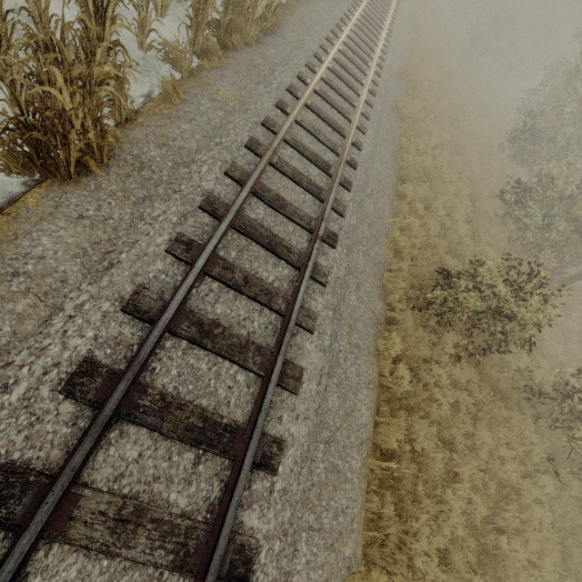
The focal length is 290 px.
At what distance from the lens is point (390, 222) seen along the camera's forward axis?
7.90 meters

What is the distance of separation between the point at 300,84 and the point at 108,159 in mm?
5972

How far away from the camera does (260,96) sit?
6.82m

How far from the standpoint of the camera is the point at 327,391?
179 inches

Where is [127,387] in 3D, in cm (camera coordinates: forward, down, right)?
(293, 97, -164)

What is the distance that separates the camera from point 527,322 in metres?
5.78

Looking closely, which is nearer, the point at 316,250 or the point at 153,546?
the point at 153,546

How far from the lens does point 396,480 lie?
4668mm

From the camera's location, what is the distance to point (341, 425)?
443 centimetres

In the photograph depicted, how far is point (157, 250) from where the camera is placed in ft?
12.9

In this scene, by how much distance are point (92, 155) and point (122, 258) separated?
5.09 ft

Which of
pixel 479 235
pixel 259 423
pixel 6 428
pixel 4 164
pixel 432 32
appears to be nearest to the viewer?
pixel 6 428

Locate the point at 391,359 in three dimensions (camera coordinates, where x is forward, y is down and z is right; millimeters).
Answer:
(5676, 1339, 1960)

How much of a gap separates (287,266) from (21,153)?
3.89 m

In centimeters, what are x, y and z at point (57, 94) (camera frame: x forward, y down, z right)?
(355, -240, -285)

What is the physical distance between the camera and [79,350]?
3.04 metres

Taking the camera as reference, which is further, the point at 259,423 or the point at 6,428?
the point at 259,423

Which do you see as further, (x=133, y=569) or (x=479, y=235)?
(x=479, y=235)

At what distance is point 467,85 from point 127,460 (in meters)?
29.7

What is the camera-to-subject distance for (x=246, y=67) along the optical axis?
7.23m

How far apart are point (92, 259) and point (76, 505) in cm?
257

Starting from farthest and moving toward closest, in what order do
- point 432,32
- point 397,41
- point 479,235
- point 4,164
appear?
point 432,32
point 397,41
point 479,235
point 4,164

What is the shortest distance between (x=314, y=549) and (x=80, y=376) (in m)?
3.37
